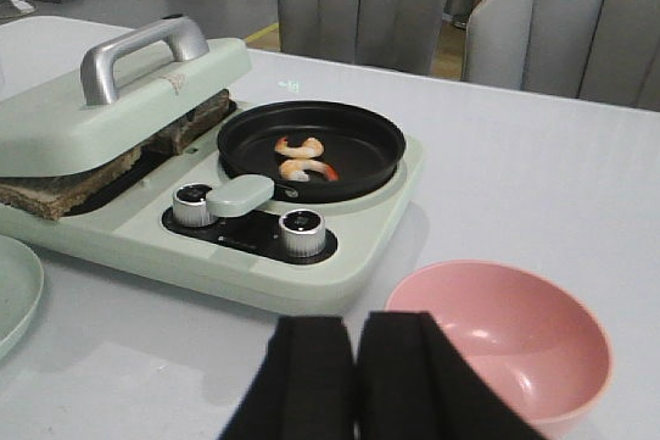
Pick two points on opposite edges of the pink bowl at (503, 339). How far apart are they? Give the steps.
True span: about 12.6 cm
Edges: (432, 264), (597, 396)
Span in pixels = sqrt((597 - 432)^2 + (396 - 264)^2) = 211 px
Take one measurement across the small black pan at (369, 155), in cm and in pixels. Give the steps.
True span: about 15.2 cm
Edges: (219, 152), (403, 152)
Span in pixels = 403 - 219 = 184 px
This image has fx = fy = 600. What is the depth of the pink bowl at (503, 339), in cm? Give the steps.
Depth = focal length * true span / span in pixels = 600 * 12.6 / 211 = 35.8 cm
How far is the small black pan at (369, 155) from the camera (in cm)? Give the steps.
Depth = focal length * true span / span in pixels = 600 * 15.2 / 184 = 49.6 cm
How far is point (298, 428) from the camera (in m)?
0.077
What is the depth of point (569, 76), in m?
1.266
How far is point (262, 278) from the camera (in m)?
0.391
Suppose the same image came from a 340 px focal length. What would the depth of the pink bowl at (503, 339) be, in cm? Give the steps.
Depth = focal length * true span / span in pixels = 340 * 12.6 / 211 = 20.3 cm
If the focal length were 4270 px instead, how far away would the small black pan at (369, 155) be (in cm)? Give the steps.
Depth = focal length * true span / span in pixels = 4270 * 15.2 / 184 = 352.7 cm
